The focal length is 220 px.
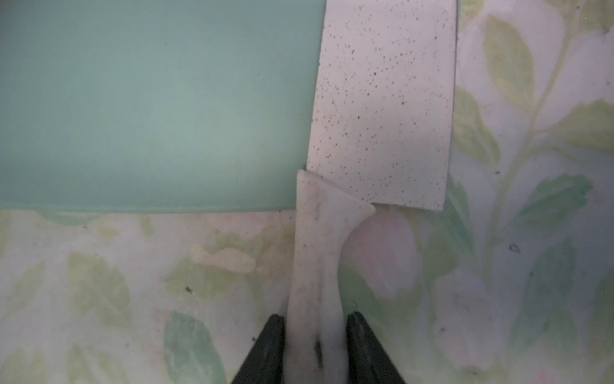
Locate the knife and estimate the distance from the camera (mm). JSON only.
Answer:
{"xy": [382, 100], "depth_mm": 105}

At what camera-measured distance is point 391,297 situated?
10.5 cm

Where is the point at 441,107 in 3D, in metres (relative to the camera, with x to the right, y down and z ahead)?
(0.068, -0.041, 0.107)

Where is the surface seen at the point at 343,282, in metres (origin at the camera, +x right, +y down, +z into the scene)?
(0.018, 0.039, 0.104)

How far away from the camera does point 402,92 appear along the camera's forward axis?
0.106 meters

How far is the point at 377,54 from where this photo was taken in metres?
0.106

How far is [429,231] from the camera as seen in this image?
0.108 metres

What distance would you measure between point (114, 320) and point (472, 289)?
0.171 meters

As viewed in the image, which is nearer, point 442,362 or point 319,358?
point 319,358

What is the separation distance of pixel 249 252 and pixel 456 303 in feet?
0.344

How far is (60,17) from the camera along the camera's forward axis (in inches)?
3.78

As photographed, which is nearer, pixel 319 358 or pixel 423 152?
pixel 319 358

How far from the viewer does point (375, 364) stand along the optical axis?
2.55 inches

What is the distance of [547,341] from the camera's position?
109mm

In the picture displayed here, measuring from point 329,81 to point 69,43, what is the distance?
118mm

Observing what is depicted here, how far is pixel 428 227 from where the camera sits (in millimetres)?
108

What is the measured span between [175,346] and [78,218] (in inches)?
2.73

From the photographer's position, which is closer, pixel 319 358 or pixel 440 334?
pixel 319 358
